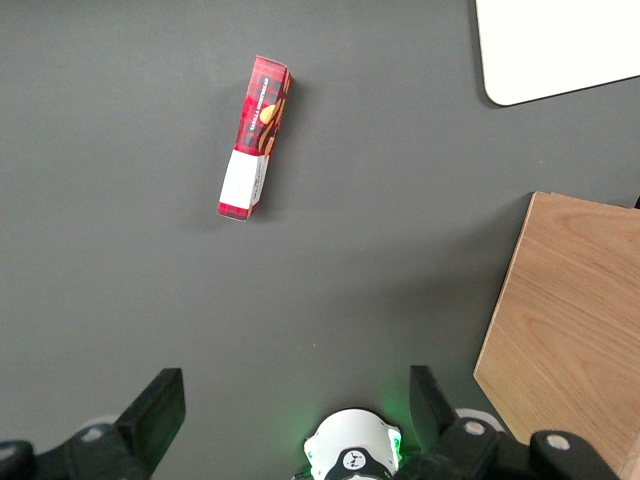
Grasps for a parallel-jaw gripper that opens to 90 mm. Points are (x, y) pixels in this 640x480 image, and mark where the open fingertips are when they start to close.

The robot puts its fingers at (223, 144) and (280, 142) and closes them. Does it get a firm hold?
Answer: Yes

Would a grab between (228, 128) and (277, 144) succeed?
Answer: Yes

